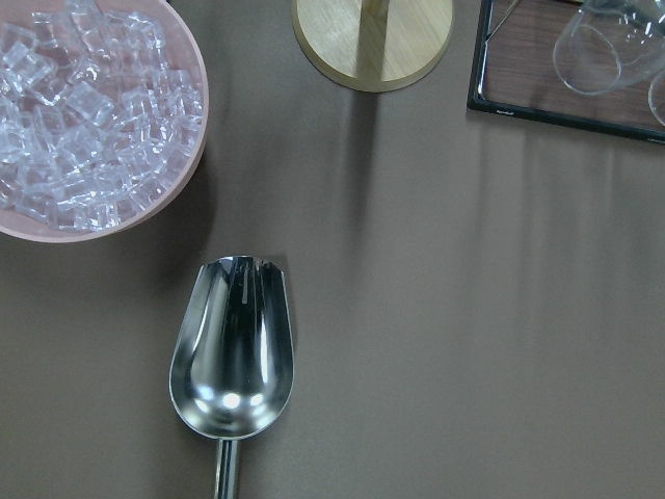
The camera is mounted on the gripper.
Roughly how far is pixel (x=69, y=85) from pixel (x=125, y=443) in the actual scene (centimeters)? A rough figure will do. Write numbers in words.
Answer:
Thirty centimetres
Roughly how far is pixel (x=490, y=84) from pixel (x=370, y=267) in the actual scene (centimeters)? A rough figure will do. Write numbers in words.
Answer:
Twenty centimetres
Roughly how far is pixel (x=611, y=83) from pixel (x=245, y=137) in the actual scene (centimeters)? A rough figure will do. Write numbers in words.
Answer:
Thirty-one centimetres
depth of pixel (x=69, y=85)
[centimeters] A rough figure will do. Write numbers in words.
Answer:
Thirty-eight centimetres
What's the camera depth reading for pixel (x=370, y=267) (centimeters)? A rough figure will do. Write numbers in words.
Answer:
Forty-three centimetres
